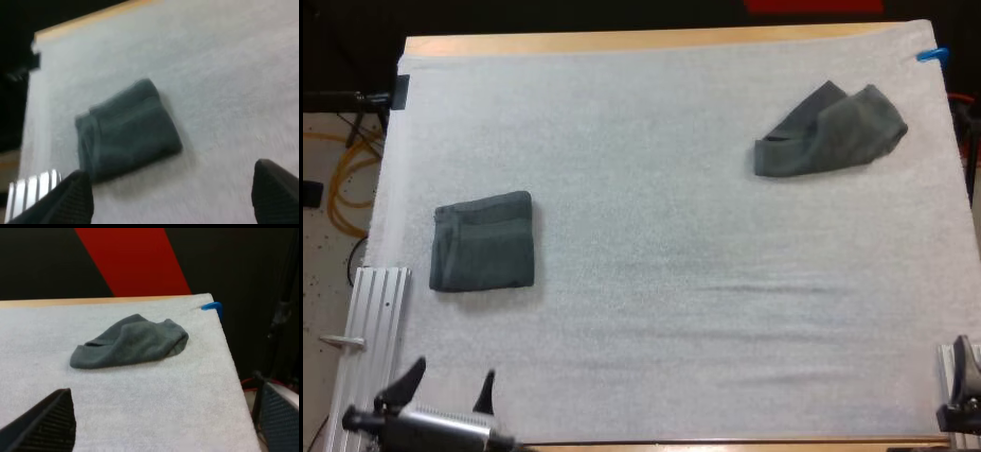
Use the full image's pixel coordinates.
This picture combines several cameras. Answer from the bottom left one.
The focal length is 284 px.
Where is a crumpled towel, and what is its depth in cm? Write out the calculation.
Location: (130, 341)
Endpoints: (76, 348), (185, 331)
Span in the image = √((185 − 76)² + (348 − 331)²) = 110 px
Actual span ≈ 23.2 cm
Depth = focal length × actual span ÷ span in the image = 284 × 23.2 ÷ 110 = 59.9 cm
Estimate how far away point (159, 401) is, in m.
0.497
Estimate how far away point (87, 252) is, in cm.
96.9
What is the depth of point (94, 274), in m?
1.017
